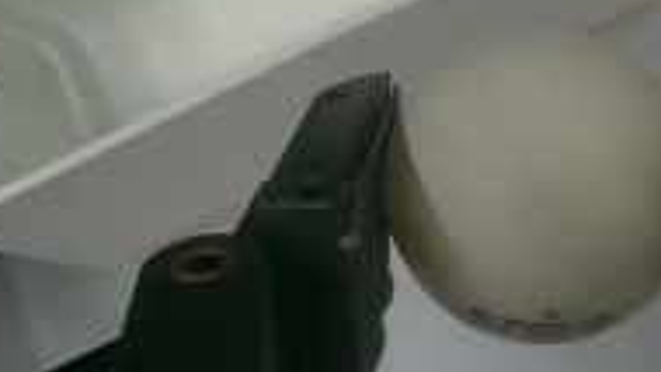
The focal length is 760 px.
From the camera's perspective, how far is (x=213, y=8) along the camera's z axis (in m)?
0.285

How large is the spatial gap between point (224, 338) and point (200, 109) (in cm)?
11.5

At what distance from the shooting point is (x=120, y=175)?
7.49 inches

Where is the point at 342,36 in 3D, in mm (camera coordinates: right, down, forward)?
(3, -34, 171)

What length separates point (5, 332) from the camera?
0.884 ft

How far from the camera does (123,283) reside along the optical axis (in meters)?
0.266

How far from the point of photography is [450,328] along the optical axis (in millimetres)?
244

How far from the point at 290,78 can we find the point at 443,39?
0.045m

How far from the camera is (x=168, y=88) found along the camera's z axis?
28.1 centimetres

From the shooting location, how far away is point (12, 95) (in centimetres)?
25.8

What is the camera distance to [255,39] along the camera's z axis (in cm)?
28.0

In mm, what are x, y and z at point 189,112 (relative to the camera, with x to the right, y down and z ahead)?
(-30, -17, 173)

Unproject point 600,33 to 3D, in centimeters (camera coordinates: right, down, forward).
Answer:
(9.6, -5.4, 25.6)

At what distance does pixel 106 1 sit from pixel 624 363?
0.215 m

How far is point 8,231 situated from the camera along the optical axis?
19.2cm
